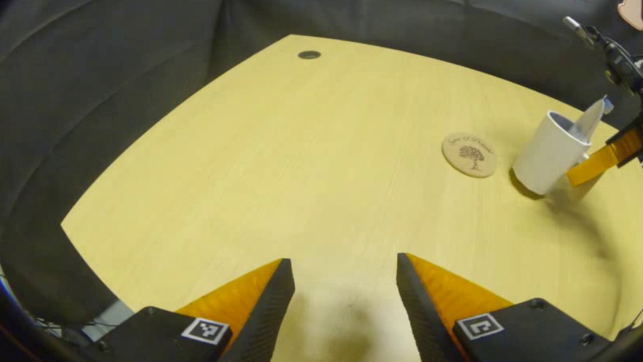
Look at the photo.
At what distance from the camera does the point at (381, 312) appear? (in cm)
Depth: 23.3 centimeters.
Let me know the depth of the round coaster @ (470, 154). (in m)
The depth is 0.364 meters.
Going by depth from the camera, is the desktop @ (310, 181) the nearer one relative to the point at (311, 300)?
no
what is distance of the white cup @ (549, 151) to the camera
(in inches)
Roughly 10.0 inches from the viewpoint.
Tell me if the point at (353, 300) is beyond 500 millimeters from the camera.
no
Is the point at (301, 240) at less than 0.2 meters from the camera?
no
